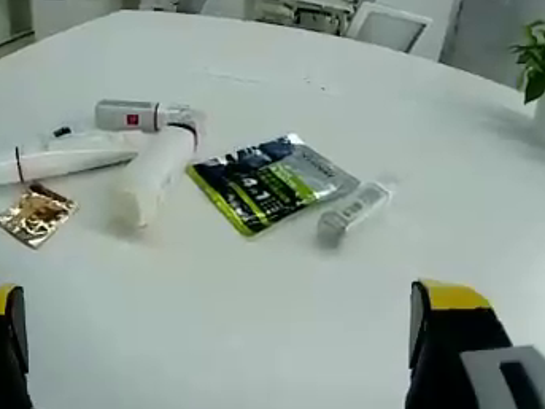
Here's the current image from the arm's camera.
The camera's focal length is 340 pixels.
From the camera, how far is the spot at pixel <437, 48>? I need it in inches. The camera is 93.8 in from the spot at pixel <437, 48>.
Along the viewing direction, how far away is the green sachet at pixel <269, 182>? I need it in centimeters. About 34.5 cm from the camera.
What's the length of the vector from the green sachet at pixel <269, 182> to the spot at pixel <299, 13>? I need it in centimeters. The distance is about 419.9 cm.
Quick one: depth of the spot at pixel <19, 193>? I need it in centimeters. Maybe 26.1 cm.
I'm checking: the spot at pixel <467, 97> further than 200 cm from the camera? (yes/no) no
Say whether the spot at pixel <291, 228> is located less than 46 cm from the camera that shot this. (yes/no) yes
